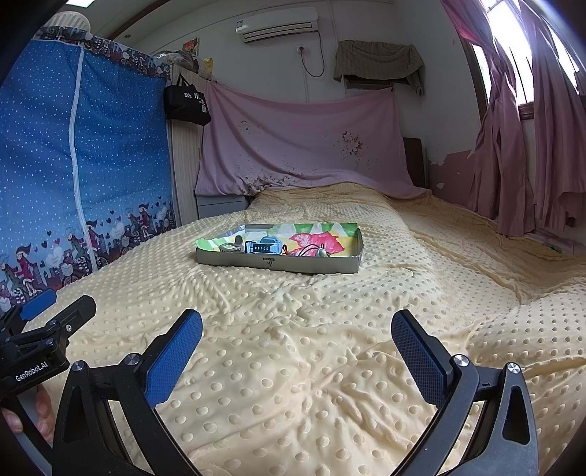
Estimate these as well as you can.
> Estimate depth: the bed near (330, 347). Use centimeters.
22.4
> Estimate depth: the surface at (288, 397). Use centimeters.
17.1
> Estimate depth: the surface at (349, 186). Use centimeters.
139.8
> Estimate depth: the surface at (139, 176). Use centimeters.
97.6
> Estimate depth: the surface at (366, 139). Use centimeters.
167.5
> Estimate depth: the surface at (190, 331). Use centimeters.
9.6
